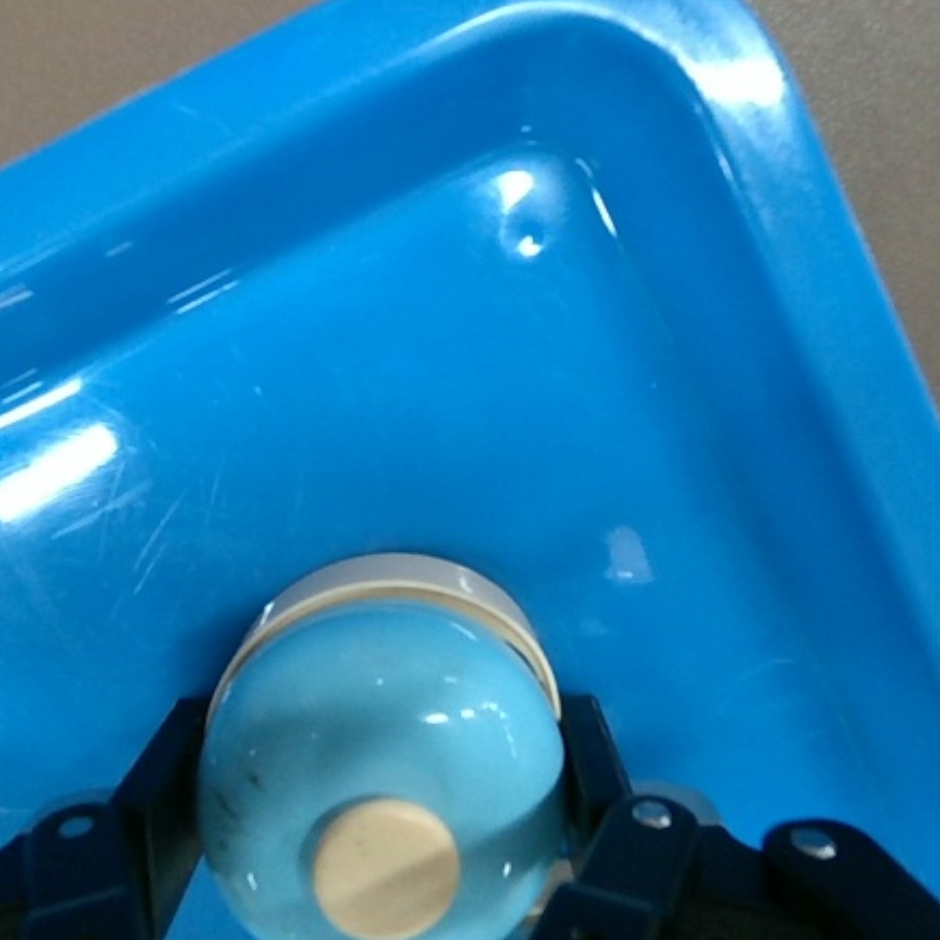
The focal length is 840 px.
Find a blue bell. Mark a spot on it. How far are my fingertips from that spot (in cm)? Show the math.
Where the fingertips would meet: at (385, 731), depth ≈ 16.4 cm
Blue bell: at (384, 774), depth ≈ 11.4 cm
Forward = object depth − fingertip depth = 11.4 − 16.4 = -5.0 cm
Right of the fingertips ≈ 0.3 cm
Down from the fingertips ≈ -1.2 cm
Distance = √(forward² + right² + down²) = √((-5.0)² + 0.3² + (-1.2)²) = 5.2 cm
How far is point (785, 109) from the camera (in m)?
0.114
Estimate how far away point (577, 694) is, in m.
0.155
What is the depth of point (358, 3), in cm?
10.8
